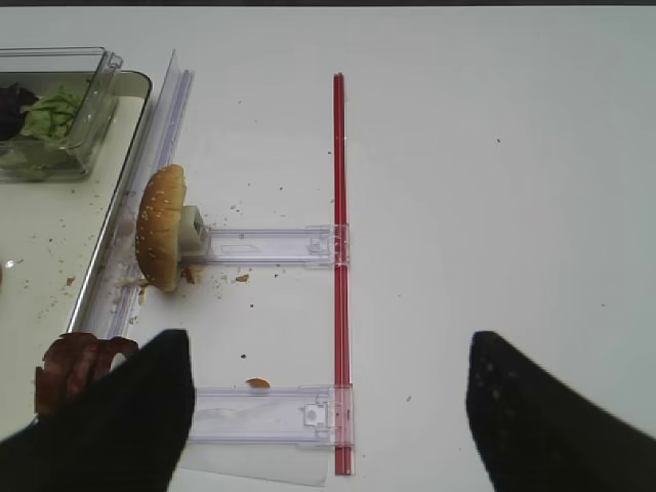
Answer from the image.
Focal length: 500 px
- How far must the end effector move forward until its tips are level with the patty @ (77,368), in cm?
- 14.0 cm
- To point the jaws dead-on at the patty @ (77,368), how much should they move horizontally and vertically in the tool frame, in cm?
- 14.3 cm to the left, 10.4 cm down
